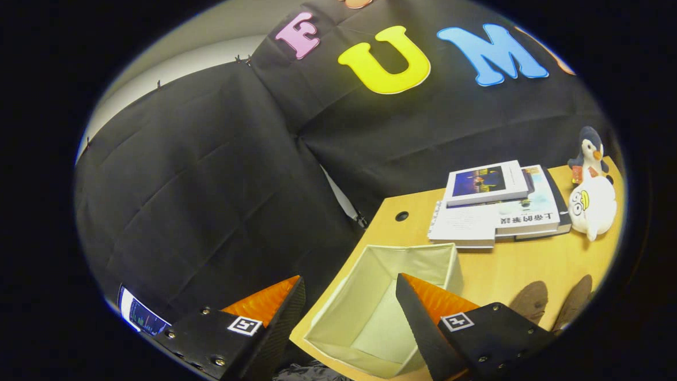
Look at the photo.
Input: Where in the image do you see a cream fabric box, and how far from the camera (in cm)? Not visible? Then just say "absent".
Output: column 379, row 312, 35 cm
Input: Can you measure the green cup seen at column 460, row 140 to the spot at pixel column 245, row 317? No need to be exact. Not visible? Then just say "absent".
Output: absent
